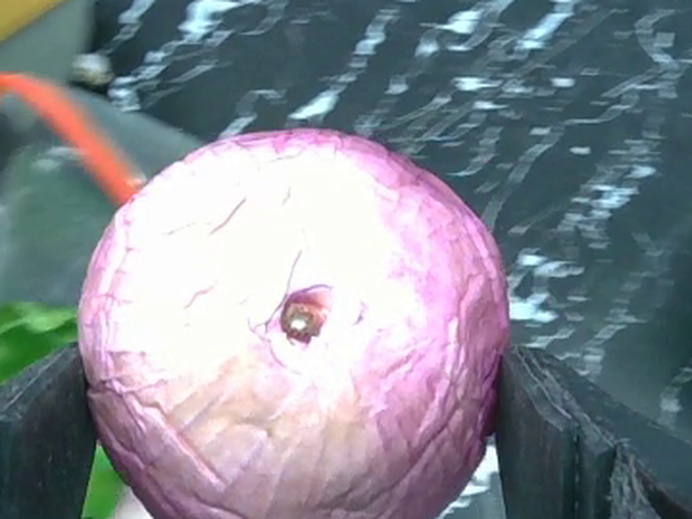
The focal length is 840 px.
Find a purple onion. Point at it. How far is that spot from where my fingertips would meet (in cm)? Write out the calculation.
Where the fingertips would meet: at (300, 360), depth ≈ 14.9 cm
Purple onion: at (295, 350), depth ≈ 12.2 cm
Ahead = object depth - fingertip depth = 12.2 - 14.9 = -2.7 cm
Right of the fingertips ≈ 0.1 cm
Down from the fingertips ≈ -0.4 cm
Distance = sqrt(ahead^2 + right^2 + down^2) = sqrt((-2.7)^2 + 0.1^2 + (-0.4)^2) = 2.7 cm
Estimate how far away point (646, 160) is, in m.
0.471
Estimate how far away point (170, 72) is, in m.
0.585
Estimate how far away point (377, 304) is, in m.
0.125
